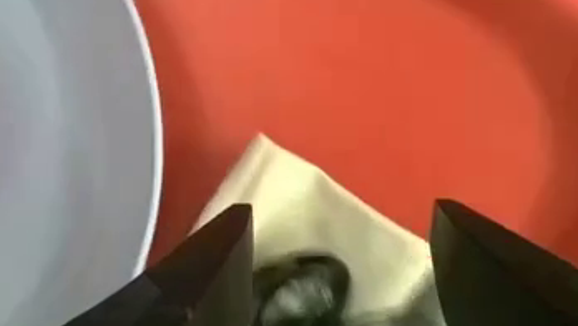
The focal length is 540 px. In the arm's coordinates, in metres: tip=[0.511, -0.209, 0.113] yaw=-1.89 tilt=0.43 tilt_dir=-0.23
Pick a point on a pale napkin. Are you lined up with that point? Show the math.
Pale napkin: pixel (309, 218)
Spot straight below the gripper: (329, 199)
Offset right in the picture ≈ -0.007 m
Offset up in the picture ≈ -0.007 m
Picture right, in the arm's axes = (cos(yaw), sin(yaw)) = (cos(-1.89), sin(-1.89)) = (-0.314, -0.949)
Picture up, in the arm's axes = (-sin(yaw), cos(yaw)) = (0.949, -0.314)
Move = offset right · picture right + offset up · picture up = -0.007 · (-0.314, -0.949) + (-0.007) · (0.949, -0.314) = (-0.004, 0.009) m
Target = tip + move = (0.511, -0.209) + (-0.004, 0.009) = (0.507, -0.200) m
Length of the move = √((-0.004)² + 0.009²) = 0.010 m
Lined up (within 0.02 m)? 0.010 < 0.02, so yes
